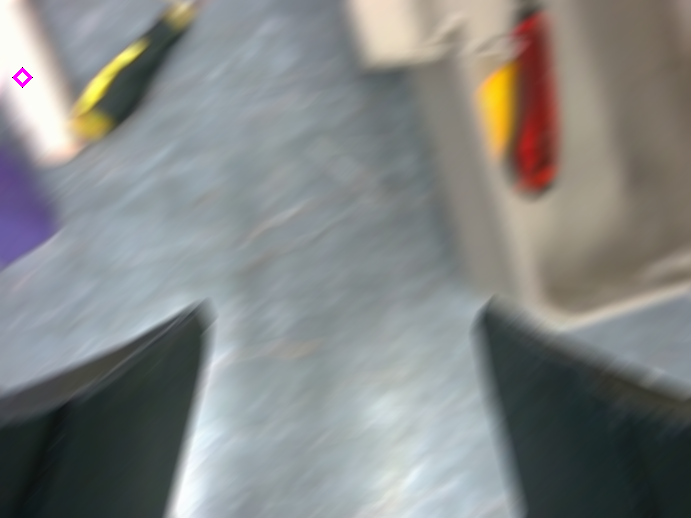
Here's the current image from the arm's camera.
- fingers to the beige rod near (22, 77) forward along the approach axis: 190 millimetres.
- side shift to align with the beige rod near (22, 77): Left by 200 millimetres.
